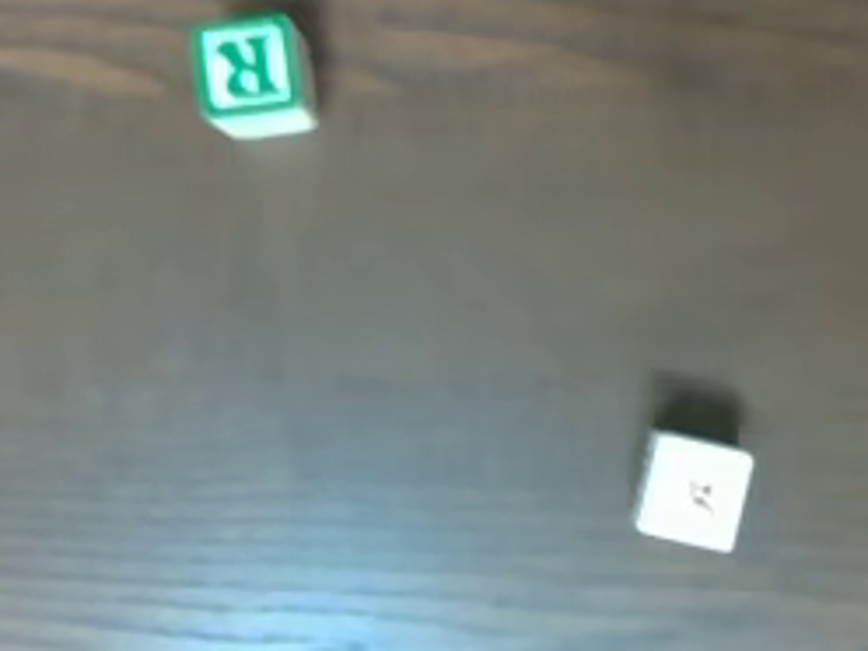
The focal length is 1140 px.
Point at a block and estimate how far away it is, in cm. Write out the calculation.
Position in the image: (253, 61)
Endpoints: (245, 17), (260, 135)
Size in the image = √((260 - 245)² + (135 - 17)²) = 119 px
True size ≈ 3.6 cm
Distance from the camera = focal length × true size / size in the image = 1140 × 3.6 / 119 = 34.5 cm
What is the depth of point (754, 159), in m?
0.383
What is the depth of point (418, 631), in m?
0.373
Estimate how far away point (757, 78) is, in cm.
38.4
